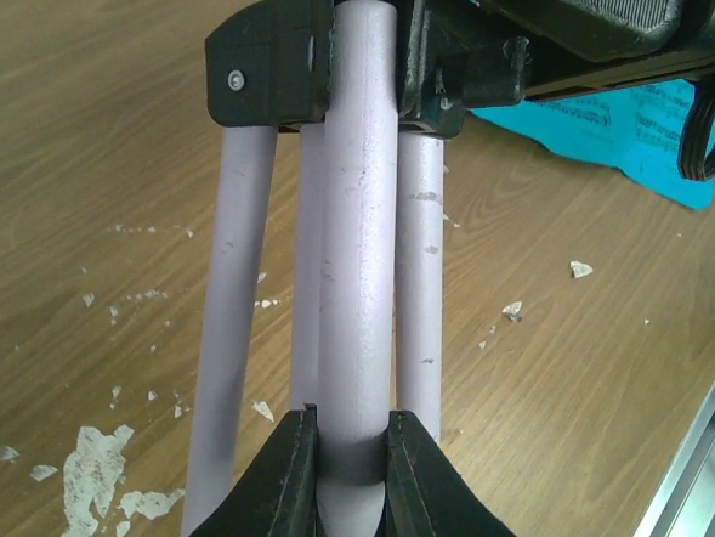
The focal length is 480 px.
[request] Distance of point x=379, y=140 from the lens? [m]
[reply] 0.088 m
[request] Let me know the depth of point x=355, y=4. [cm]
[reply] 8.8 cm
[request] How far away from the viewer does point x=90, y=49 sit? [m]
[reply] 0.298 m
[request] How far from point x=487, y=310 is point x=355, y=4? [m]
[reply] 0.249 m
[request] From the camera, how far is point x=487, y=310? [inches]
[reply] 12.2 in
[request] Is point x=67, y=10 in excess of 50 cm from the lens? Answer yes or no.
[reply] no
